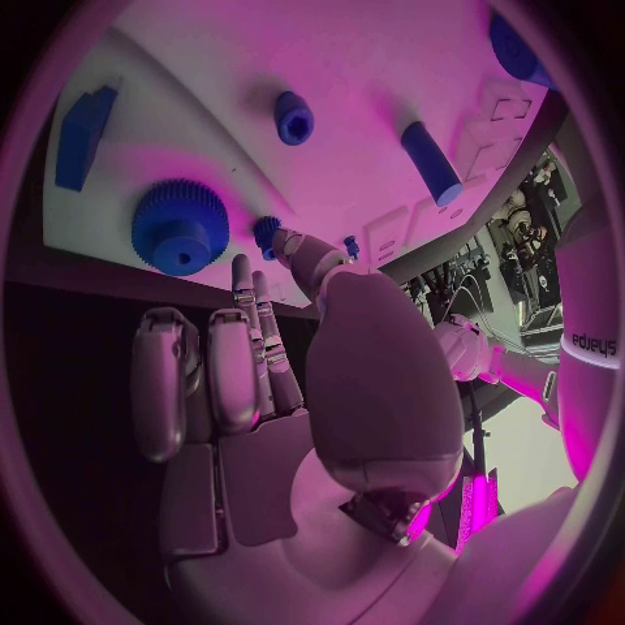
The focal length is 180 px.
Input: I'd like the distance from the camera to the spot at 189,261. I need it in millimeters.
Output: Looks like 90 mm.
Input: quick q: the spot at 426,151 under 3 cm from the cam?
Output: No.
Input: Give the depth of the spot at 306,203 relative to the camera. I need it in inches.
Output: Somewhere near 5 in.
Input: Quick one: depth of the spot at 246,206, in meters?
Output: Its depth is about 0.10 m.
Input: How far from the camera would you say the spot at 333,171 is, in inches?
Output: I'd estimate 4 in.
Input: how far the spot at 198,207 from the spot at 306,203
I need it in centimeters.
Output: It comes to 7 cm.
